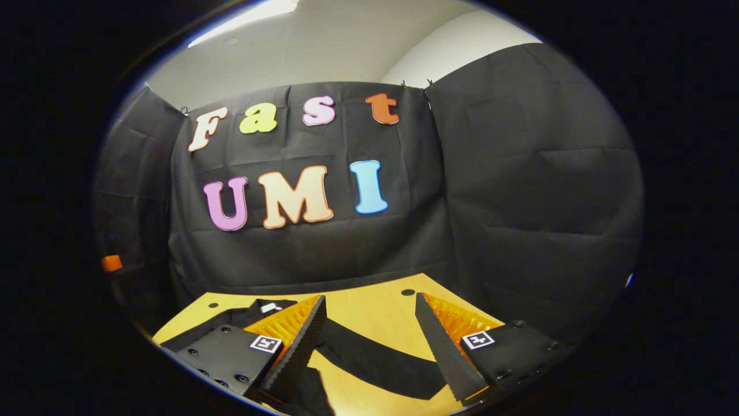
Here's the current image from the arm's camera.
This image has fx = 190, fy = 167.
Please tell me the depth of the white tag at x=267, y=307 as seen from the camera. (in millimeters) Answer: Maybe 566 millimeters.
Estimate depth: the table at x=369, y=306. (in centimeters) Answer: Roughly 59.1 centimeters.
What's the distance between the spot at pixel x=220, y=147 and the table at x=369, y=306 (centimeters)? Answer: Somewhere around 115.5 centimeters.
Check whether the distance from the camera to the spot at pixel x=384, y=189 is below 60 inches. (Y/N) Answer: Y.
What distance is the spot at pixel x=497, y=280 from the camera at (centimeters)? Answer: The camera is 76.0 centimeters from the spot at pixel x=497, y=280.
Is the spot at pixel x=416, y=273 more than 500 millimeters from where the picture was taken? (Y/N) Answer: Y.
